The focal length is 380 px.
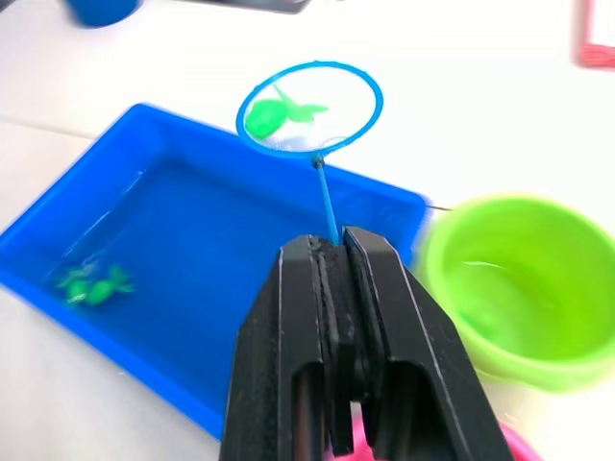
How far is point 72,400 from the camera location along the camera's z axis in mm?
267

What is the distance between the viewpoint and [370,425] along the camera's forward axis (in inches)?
2.57

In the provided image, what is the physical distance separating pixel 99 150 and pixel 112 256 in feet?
0.307

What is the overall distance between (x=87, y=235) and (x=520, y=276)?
1.170ft

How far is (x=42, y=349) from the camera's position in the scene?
0.285 meters

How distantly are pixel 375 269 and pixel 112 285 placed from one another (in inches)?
11.59

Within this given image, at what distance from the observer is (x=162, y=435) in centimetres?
24.5

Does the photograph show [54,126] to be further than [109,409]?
Yes

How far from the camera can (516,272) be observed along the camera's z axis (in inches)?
10.28

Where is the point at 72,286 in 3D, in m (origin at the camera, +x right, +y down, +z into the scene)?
(-0.192, 0.048, 0.304)

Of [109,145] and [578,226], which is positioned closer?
[578,226]

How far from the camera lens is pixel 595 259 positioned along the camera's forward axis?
21.4 centimetres

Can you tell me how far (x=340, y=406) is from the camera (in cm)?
6.4

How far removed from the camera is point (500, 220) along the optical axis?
23.8 cm

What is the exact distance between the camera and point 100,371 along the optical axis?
272 millimetres

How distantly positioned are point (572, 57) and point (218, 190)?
0.399m

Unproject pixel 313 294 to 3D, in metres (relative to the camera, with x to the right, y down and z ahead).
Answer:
(0.001, 0.011, 0.064)

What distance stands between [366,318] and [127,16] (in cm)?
67.1

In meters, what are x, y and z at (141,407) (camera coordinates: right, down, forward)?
(-0.114, 0.124, 0.256)

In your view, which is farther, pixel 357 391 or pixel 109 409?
pixel 109 409

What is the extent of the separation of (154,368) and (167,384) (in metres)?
0.015

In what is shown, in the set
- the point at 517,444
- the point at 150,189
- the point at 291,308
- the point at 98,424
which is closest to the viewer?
the point at 291,308

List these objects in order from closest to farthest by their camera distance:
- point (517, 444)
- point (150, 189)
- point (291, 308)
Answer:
point (291, 308) < point (517, 444) < point (150, 189)
